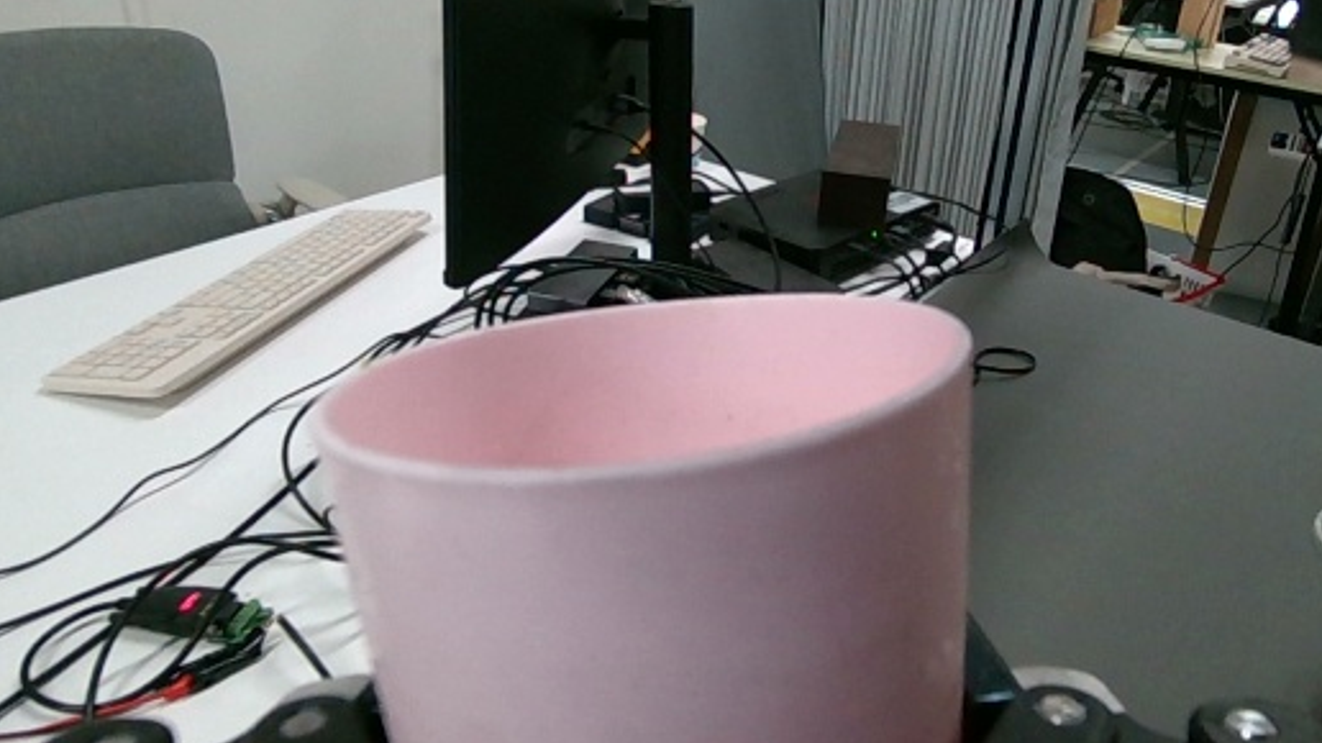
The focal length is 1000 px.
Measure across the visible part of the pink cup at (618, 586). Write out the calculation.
Physical size ≈ 6.1 cm
Opposite edges: (354, 586), (964, 586)
Apparent size = 964 − 354 = 610 px
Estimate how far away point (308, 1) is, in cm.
231.8
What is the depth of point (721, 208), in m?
1.212
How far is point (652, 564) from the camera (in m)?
0.081
